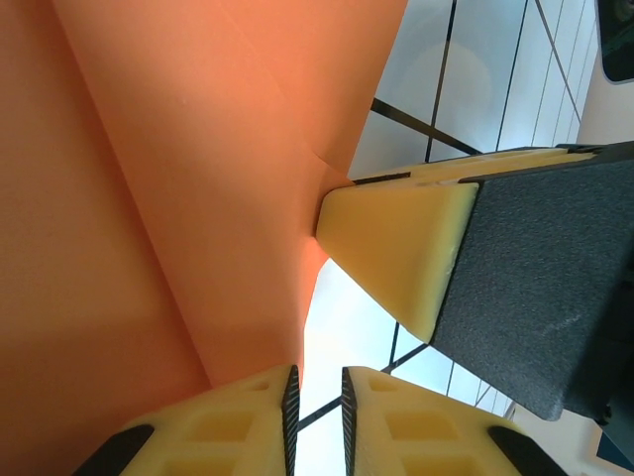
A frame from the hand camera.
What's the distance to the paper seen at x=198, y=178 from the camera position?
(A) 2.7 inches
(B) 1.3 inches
A
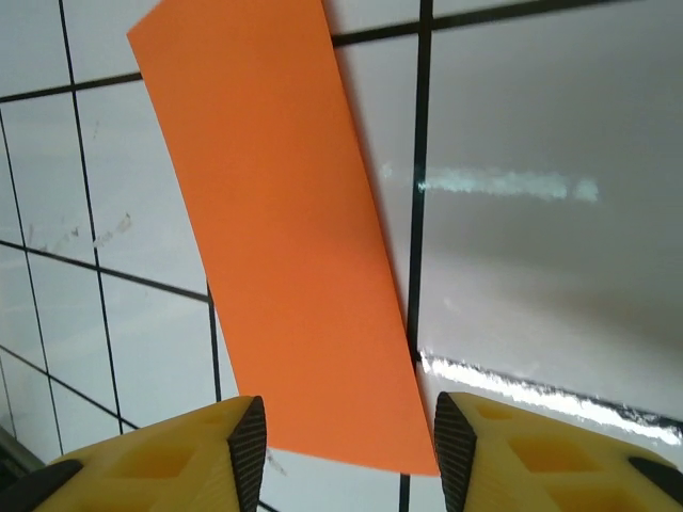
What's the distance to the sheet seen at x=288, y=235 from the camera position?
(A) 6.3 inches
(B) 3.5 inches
A
